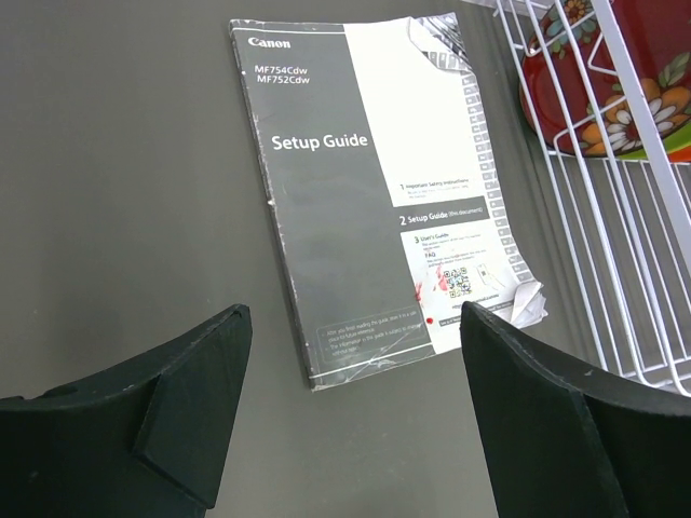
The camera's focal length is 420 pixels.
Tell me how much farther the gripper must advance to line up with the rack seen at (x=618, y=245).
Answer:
Around 185 mm.
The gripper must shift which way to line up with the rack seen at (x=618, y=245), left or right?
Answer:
Right.
